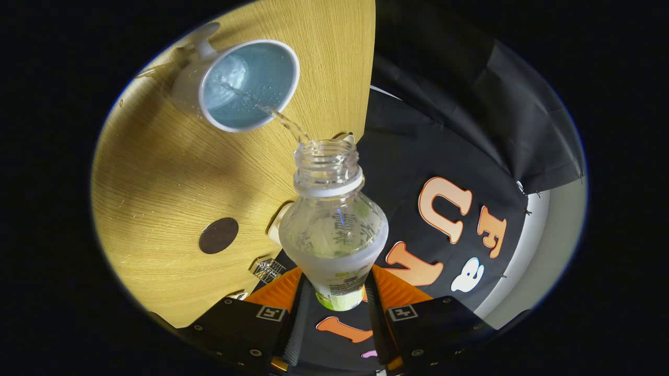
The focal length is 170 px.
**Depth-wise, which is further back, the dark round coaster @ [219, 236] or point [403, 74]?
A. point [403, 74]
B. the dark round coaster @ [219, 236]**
A. point [403, 74]

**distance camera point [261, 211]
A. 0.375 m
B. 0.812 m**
A. 0.375 m

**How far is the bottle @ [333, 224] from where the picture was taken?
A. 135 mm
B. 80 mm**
B. 80 mm

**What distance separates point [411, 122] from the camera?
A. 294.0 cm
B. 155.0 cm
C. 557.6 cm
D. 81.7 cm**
D. 81.7 cm

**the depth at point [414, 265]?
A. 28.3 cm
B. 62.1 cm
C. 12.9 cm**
B. 62.1 cm

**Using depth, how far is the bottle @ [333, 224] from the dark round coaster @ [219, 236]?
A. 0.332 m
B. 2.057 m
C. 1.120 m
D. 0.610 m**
A. 0.332 m

